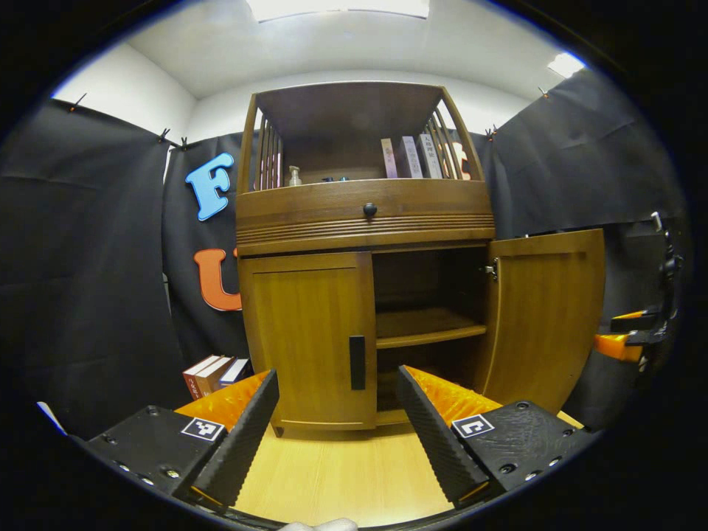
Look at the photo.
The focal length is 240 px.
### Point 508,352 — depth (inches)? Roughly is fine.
About 15 in from the camera.

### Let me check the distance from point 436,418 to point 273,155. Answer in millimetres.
approx 840 mm

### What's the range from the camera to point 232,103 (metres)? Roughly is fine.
About 1.04 m.

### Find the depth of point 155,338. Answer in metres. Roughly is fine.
That's 0.70 m.

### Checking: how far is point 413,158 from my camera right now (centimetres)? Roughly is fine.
Somewhere near 67 cm.

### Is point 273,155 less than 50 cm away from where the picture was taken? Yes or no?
no

